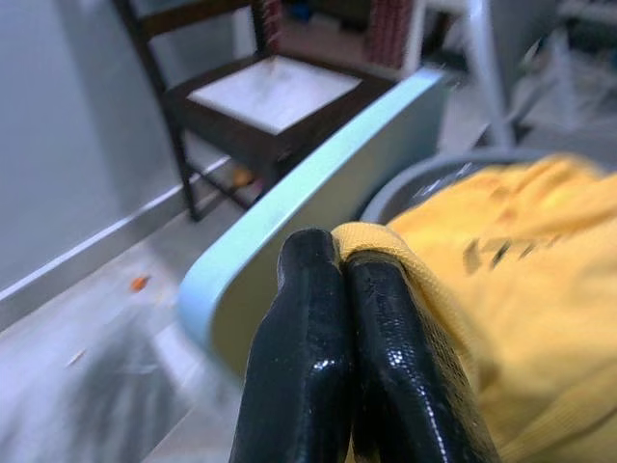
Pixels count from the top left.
Can you tell how far the surface at (x=259, y=98) is from the camera, in centimetres? No need to be exact. Number only.
87

Between the surface at (x=40, y=432) and the surface at (x=573, y=439), what's closest to the camera?
surface at (x=573, y=439)

Can you tell how far the surface at (x=496, y=212) is from the camera, in centimetres? No need to be exact. Number only.
29

Taking depth into account, what's the distance between the surface at (x=100, y=427) and the surface at (x=573, y=439), in centimetres? No need to be exact. Number only.
91

Using depth, how far is the surface at (x=259, y=98) from the surface at (x=40, y=432), in centimetres? No need to be exact. Number only.
84

Can you see whether the surface at (x=100, y=427) or the surface at (x=521, y=429) is farther from the camera?
surface at (x=100, y=427)

Q: distance between the surface at (x=496, y=212) and the surface at (x=341, y=240), in centimetres? No need to be exact. Number only.
23

